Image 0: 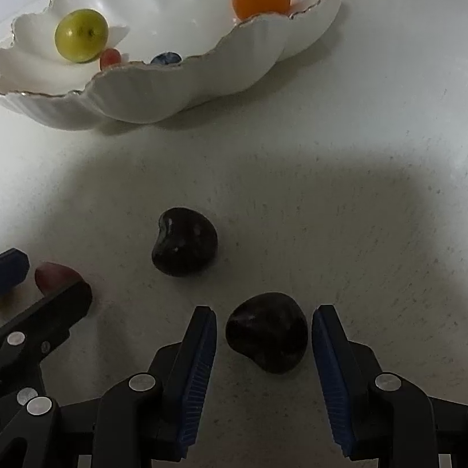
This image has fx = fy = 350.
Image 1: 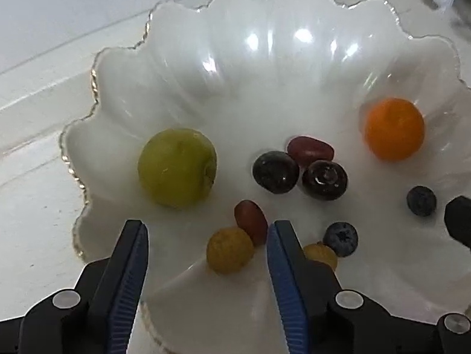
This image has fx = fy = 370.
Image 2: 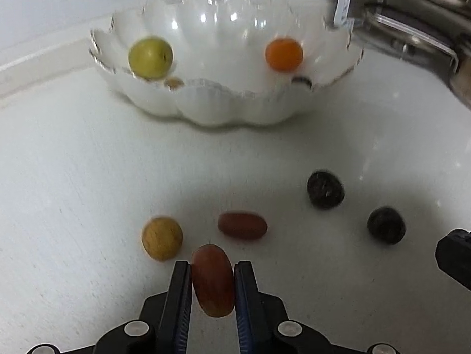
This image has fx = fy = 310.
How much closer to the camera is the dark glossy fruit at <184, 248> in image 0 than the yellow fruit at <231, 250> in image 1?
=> 2.6 inches
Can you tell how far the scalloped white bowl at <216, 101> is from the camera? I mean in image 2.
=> 8.5 inches
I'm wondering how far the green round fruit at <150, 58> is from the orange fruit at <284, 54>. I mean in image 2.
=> 5.9 inches
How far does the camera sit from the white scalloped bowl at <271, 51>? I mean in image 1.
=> 11.5 inches
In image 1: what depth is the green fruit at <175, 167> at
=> 8.2 inches
